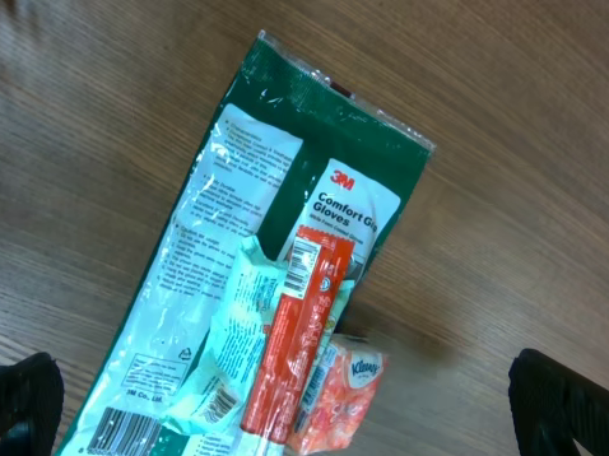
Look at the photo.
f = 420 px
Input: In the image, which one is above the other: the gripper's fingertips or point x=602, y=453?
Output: the gripper's fingertips
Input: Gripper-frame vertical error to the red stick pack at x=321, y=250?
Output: down: 1.5 inches
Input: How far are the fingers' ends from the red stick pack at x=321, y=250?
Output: 5.4 inches
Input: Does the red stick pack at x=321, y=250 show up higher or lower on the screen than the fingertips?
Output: higher
